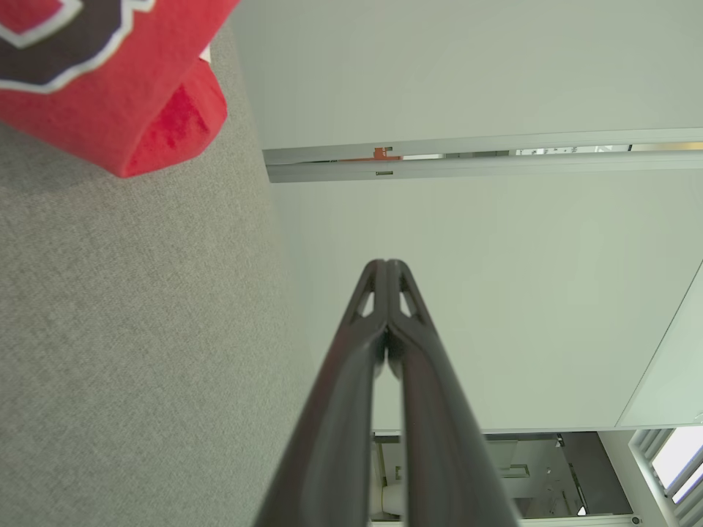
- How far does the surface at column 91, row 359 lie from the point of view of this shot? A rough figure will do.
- 0.18 m
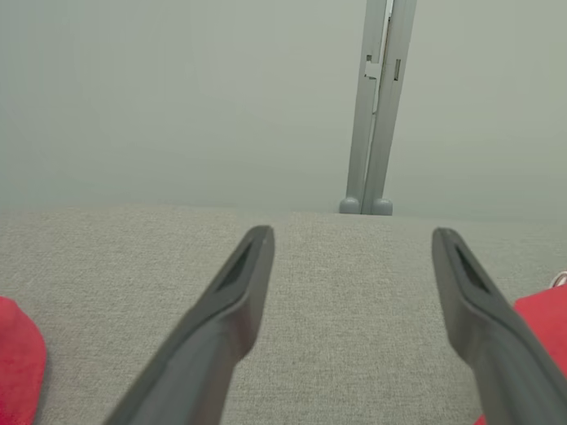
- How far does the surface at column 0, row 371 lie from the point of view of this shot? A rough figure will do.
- 0.21 m
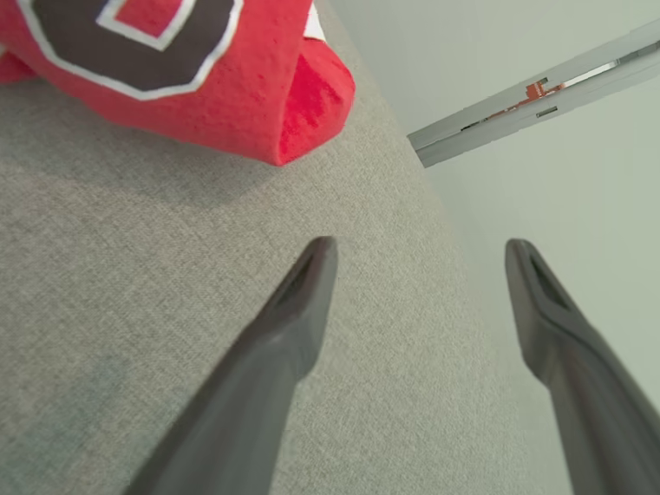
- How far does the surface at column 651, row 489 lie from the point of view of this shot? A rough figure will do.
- 0.05 m
